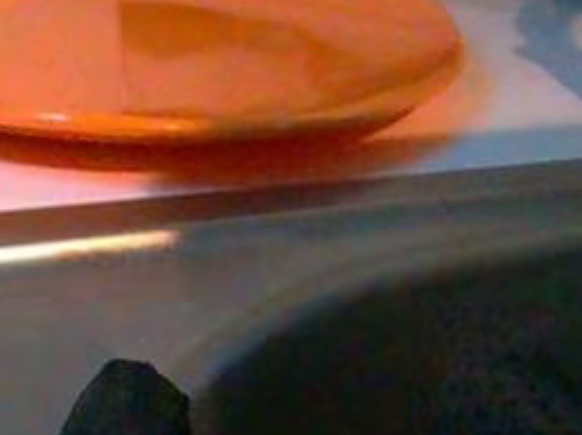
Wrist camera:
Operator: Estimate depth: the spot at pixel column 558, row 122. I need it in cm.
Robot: Around 29.5 cm.
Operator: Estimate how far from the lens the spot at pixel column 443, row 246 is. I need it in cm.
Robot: Around 21.1 cm.
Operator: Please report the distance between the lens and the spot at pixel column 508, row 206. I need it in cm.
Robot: Around 22.9 cm.
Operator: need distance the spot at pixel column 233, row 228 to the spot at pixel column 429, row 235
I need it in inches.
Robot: Around 1.8 in.
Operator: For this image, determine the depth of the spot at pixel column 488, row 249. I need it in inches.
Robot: Around 8.4 in.
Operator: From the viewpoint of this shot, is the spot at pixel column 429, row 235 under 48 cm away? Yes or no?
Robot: Yes.
